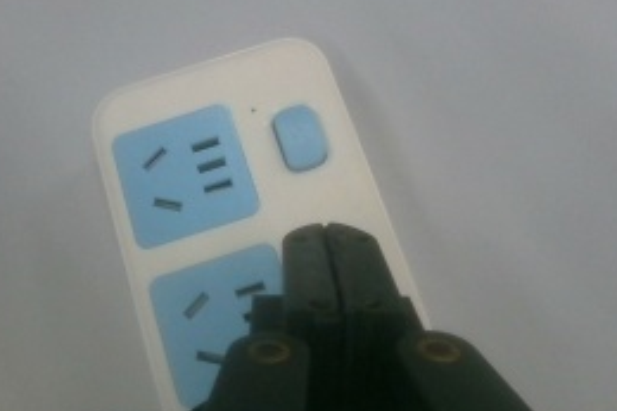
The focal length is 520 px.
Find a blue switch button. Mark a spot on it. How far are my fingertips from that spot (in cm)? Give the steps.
Where the fingertips would meet: pixel (319, 262), depth ≈ 11.2 cm
Blue switch button: pixel (302, 136), depth ≈ 14.3 cm
Forward = object depth - fingertip depth = 14.3 - 11.2 = 3.1 cm
Right of the fingertips ≈ -0.2 cm
Down from the fingertips ≈ -3.3 cm
Distance = √(forward² + right² + down²) = √(3.1² + (-0.2)² + (-3.3)²) = 4.5 cm
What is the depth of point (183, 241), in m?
0.14
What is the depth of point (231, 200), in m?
0.14
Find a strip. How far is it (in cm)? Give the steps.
Position in the image: (134, 100)
Edge pixels: (123, 262), (370, 171)
Apparent size = √((370 - 123)² + (262 - 171)²) = 263 px
True size ≈ 7.1 cm
Depth = focal length · true size / apparent size = 520 · 7.1 / 263 = 14.0 cm
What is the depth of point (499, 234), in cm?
16.7
